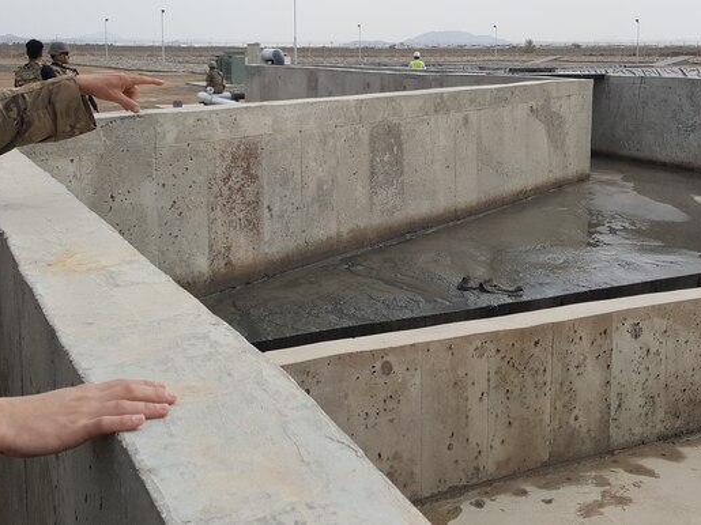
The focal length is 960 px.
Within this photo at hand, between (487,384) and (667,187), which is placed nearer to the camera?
(487,384)

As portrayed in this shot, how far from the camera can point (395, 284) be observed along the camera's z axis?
791cm

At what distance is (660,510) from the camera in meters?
4.91

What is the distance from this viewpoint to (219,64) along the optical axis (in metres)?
31.3

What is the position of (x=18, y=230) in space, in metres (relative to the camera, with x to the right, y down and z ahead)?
(-1.13, -0.11, 3.19)

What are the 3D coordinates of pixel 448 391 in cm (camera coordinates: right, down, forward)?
(51, 68, 509)

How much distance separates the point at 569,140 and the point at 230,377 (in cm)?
1073

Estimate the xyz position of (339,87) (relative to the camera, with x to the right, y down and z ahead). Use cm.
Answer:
(-20, -313, 1713)

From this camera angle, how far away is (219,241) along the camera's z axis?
7623 mm

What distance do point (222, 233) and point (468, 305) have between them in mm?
2023

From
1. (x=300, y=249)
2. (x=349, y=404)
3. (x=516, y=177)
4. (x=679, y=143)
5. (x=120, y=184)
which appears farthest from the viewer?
(x=679, y=143)

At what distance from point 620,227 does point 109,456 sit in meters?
9.03

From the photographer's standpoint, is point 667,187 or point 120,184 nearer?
point 120,184

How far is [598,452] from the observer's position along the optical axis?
18.5 feet

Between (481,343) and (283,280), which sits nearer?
(481,343)

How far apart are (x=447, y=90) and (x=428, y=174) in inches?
34.8

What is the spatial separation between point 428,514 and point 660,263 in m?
4.61

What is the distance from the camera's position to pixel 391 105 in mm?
8834

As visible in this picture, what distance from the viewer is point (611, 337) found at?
18.2ft

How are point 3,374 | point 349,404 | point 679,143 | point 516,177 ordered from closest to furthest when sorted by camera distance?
point 3,374 < point 349,404 < point 516,177 < point 679,143

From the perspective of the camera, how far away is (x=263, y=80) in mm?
19795

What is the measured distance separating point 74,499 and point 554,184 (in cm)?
1043

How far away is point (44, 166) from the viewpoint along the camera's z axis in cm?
644
